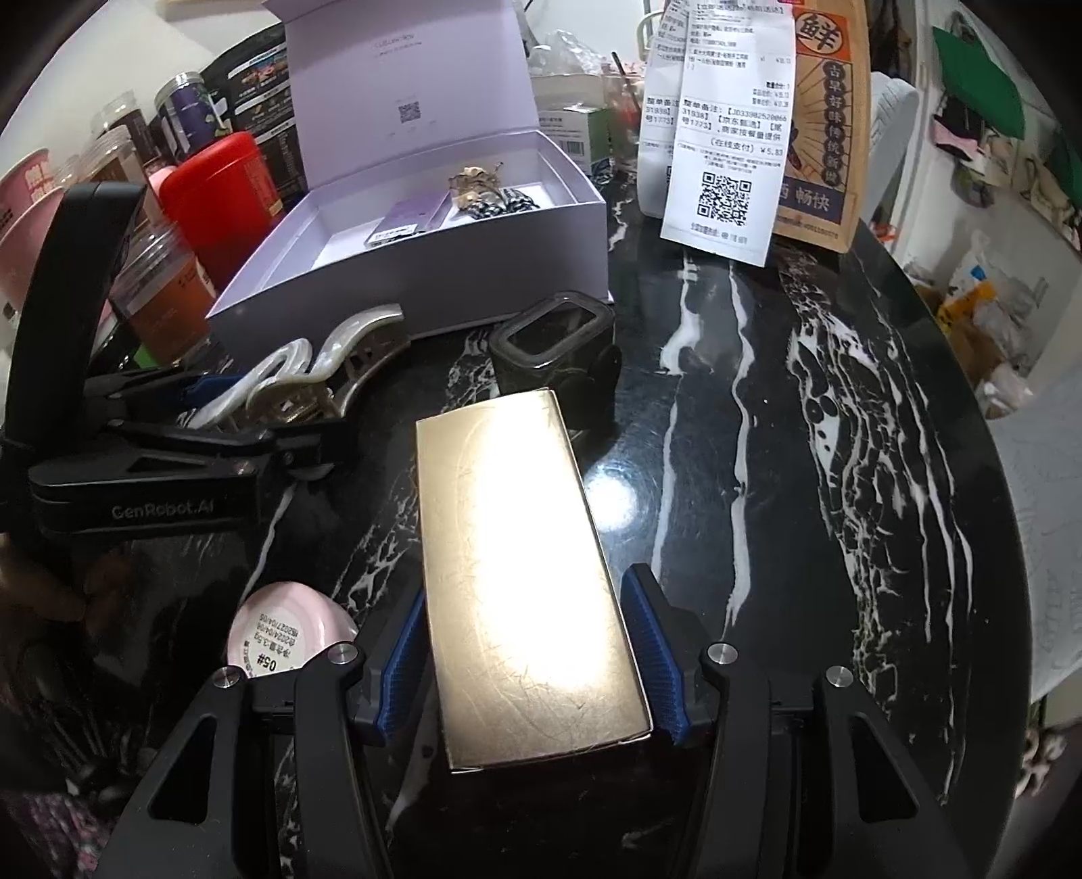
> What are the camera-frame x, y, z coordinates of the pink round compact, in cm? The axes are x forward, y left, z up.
10.7, 7.5, -5.3
